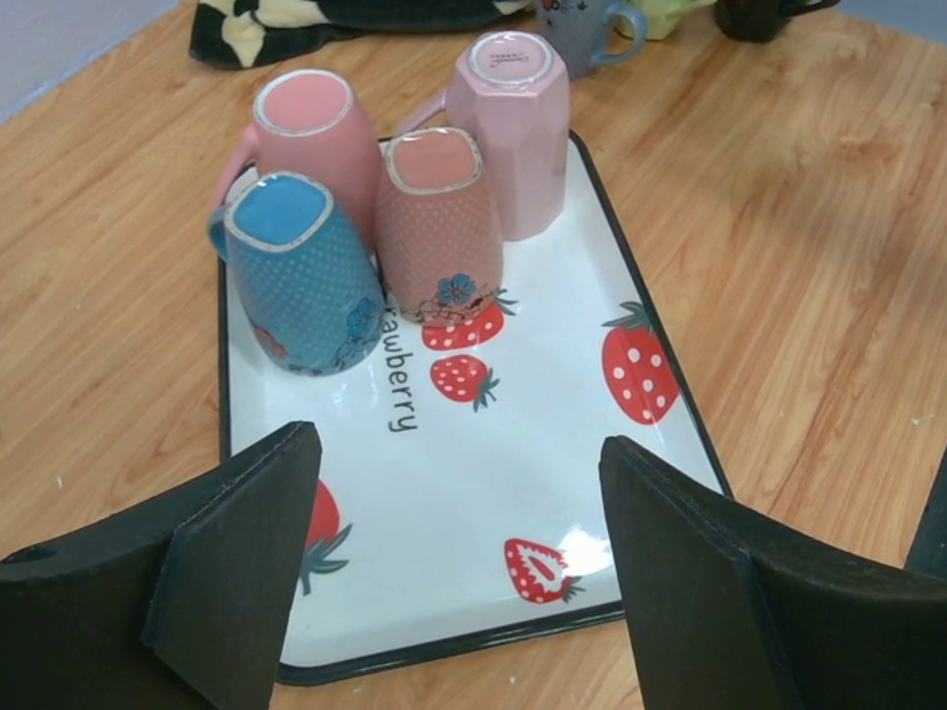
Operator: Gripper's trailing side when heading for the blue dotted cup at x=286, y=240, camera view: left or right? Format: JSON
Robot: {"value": "right"}
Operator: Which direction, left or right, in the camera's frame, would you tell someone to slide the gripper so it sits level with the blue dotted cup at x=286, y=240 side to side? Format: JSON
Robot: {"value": "left"}
